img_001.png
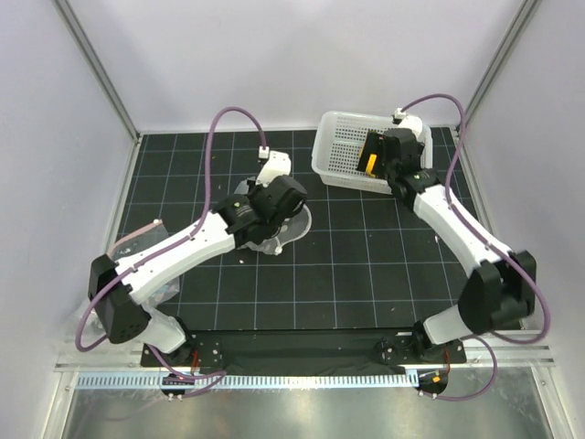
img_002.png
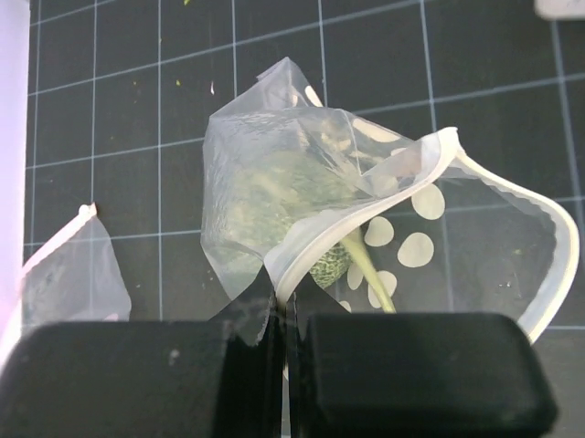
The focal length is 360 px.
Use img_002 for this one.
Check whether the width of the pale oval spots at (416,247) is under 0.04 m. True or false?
true
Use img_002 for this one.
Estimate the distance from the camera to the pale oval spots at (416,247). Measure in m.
The depth is 0.342 m.
